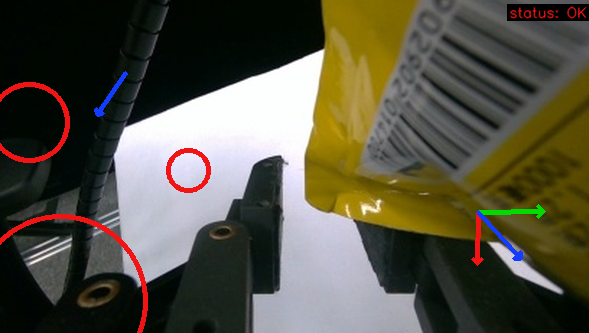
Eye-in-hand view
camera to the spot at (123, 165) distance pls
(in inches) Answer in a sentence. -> Measured from the camera, the spot at (123, 165) is 12.7 inches away.
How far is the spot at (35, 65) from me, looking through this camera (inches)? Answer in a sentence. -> The spot at (35, 65) is at a depth of 29.4 inches.
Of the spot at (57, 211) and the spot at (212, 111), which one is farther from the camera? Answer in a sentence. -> Of the spot at (212, 111) and the spot at (57, 211), the more distant from the viewpoint is the spot at (57, 211).
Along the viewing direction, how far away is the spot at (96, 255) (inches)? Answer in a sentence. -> The spot at (96, 255) lies at roughly 43.9 inches from the camera.
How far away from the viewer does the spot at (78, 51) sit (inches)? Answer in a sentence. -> Along the camera's viewing axis, the spot at (78, 51) is 29.2 inches out.
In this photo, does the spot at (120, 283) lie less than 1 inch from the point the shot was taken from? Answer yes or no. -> no
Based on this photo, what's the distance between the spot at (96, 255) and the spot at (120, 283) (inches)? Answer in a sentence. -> The spot at (96, 255) and the spot at (120, 283) sit about 50.8 inches from each other.
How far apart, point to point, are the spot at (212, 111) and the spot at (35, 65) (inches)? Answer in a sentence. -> Measured in 3D, the distance from the spot at (212, 111) to the spot at (35, 65) is 26.7 inches.
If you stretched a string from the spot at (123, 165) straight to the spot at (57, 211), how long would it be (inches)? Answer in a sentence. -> Between the spot at (123, 165) and the spot at (57, 211), the distance is 49.6 inches.
